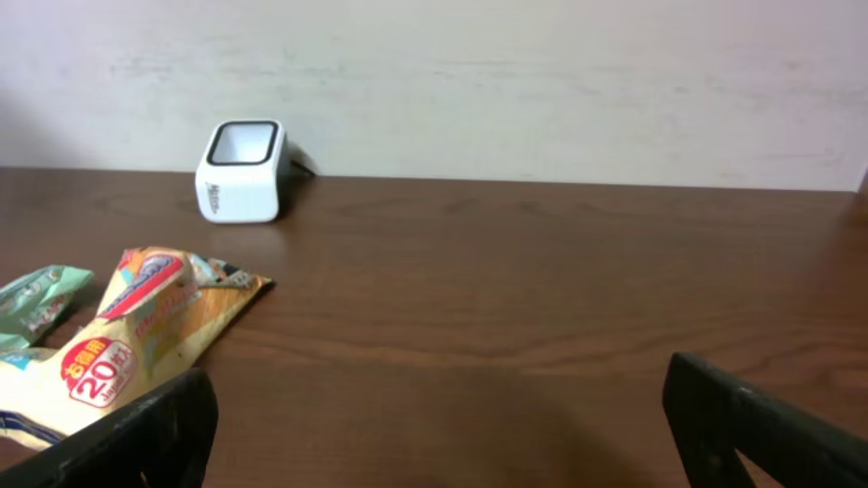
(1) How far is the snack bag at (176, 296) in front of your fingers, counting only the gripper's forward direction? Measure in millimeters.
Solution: 191
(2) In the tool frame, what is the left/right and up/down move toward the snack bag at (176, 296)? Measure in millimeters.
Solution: 179 to the left / 91 down
